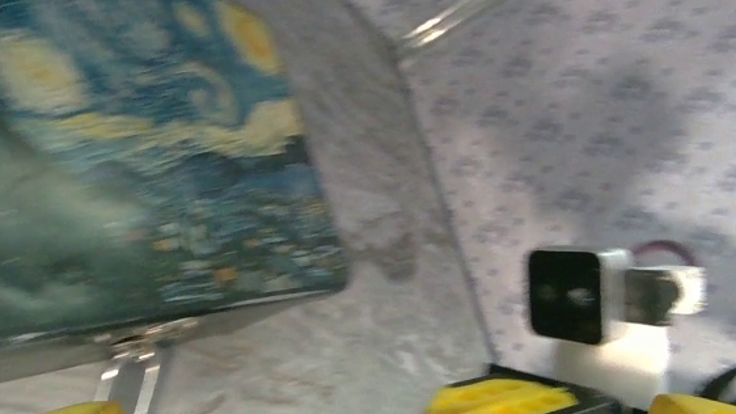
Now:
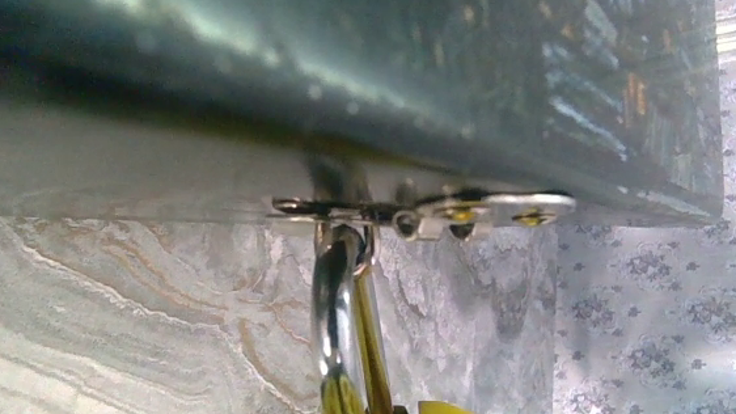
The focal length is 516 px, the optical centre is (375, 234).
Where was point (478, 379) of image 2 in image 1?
[379, 316]
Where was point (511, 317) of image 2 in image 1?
[400, 265]
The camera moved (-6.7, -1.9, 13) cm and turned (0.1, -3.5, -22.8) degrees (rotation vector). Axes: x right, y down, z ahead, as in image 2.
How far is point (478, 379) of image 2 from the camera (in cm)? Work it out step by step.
Same point in image 1: (379, 316)
Lens distortion: small
With the camera's turn undone = (379, 316) rotated by (-0.1, 3.5, 22.8) degrees = (377, 318)
Parallax in x = 377 - 478 = -101 px
Pixels from centre = 377 - 375 = 2 px
Depth = (focal length · move right - pixels from centre · move ahead) / parallax = (516 · (-6.7) - 2 · 13) / (-101) = (-3457.2 - 26) / (-101) = -3483.2 / (-101) = 34.5 cm
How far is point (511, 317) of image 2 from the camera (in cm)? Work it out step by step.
Same point in image 1: (400, 265)
Lens distortion: small
With the camera's turn undone = (400, 265) rotated by (-0.1, 3.5, 22.8) degrees = (417, 280)
Parallax in x = 417 - 511 = -94 px
Pixels from centre = 417 - 375 = 42 px
Depth = (focal length · move right - pixels from centre · move ahead) / parallax = (516 · (-6.7) - 42 · 13) / (-94) = (-3457.2 - 546) / (-94) = -4003.2 / (-94) = 42.6 cm
